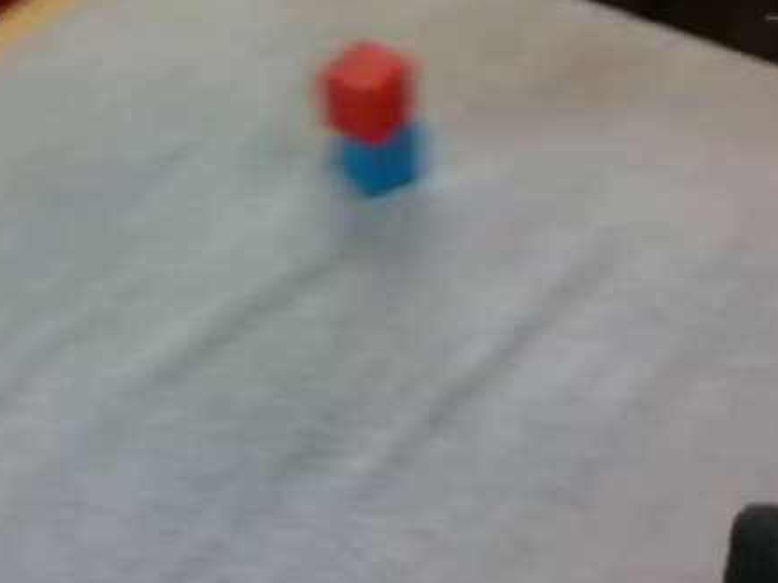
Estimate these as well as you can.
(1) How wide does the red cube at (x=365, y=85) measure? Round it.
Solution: It's about 5 cm across.
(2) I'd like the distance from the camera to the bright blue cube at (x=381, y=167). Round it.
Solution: Approximately 60 cm.
